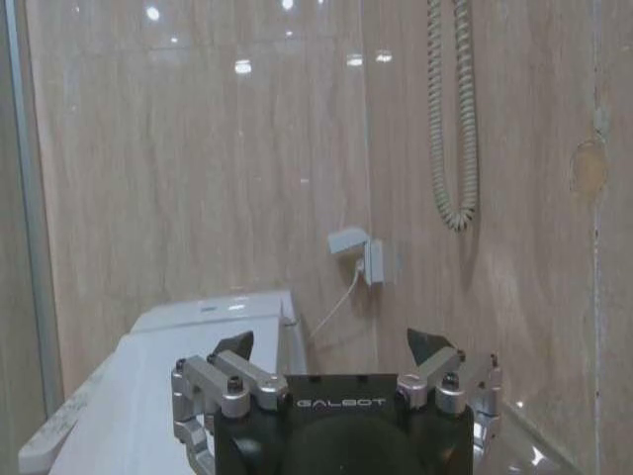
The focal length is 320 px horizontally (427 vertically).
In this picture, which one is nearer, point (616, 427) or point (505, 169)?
point (616, 427)

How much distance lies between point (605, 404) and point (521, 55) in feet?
0.732

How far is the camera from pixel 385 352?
881mm

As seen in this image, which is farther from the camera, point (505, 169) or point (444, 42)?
point (444, 42)

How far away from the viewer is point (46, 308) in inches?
38.01

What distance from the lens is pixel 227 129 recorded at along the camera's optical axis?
1.003 metres

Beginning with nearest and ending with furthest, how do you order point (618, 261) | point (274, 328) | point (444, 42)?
point (618, 261), point (444, 42), point (274, 328)

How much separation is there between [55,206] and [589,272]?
126.8 cm

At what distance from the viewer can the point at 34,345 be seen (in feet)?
3.142

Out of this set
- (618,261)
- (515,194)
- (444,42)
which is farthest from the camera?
(444,42)

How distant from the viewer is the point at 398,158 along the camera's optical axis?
69.9cm

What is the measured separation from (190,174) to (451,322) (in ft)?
2.762

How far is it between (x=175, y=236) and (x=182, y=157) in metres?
0.185

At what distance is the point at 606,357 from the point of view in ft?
0.697

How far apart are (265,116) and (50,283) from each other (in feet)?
2.505

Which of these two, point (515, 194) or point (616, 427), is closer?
point (616, 427)

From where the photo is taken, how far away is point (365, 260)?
909 mm

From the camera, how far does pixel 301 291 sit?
99.7 cm

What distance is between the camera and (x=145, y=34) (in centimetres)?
99.4

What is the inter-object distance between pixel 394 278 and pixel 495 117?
0.462 meters

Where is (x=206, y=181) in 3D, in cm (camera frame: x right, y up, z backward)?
(-35.6, 14.0, -100.1)

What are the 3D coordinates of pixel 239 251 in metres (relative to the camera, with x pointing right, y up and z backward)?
(-0.249, -0.024, -0.998)

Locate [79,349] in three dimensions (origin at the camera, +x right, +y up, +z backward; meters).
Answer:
(-0.729, -0.248, -0.960)
